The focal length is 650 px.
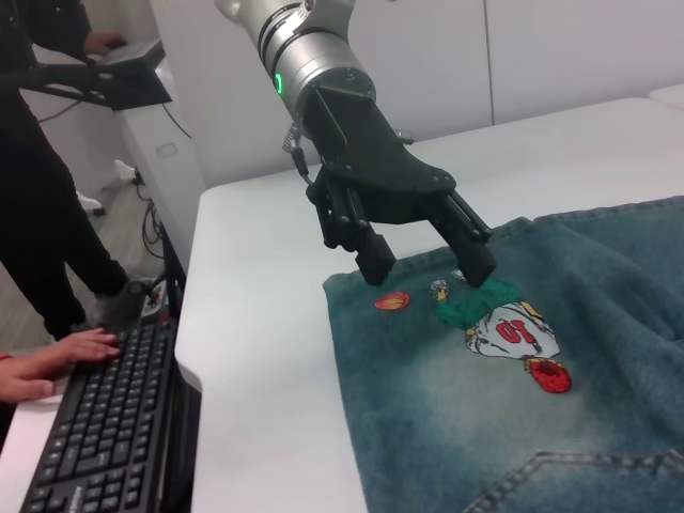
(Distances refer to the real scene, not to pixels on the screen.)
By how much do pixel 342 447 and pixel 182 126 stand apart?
52.81 inches

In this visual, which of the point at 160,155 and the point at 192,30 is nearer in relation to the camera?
the point at 192,30

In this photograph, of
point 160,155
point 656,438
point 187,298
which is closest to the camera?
point 656,438

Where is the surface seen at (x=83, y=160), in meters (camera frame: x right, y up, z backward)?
(-1.363, 0.505, -3.360)

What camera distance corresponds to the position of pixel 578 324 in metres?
0.430

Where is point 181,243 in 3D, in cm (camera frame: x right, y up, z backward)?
(-46.6, 4.4, -180.3)

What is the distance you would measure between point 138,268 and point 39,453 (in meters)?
1.855

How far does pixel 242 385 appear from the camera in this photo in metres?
0.437

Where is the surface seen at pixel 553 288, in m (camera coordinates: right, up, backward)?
(0.148, -0.021, -0.472)

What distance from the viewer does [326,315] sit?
497mm

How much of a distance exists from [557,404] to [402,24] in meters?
0.544

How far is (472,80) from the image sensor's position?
0.816 metres

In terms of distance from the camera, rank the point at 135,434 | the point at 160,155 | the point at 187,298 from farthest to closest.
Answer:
the point at 160,155
the point at 135,434
the point at 187,298

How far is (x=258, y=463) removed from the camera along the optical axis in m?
0.368

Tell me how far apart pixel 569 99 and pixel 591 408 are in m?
0.583

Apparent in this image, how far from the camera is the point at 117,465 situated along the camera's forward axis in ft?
2.126

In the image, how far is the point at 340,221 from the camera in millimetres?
361

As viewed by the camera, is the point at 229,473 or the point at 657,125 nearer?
the point at 229,473

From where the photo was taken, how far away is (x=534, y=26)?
2.587ft

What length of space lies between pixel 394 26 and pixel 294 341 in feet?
1.510

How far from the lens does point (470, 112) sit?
838 millimetres

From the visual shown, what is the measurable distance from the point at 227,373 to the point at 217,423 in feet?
0.172

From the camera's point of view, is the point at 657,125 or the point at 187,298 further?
the point at 657,125
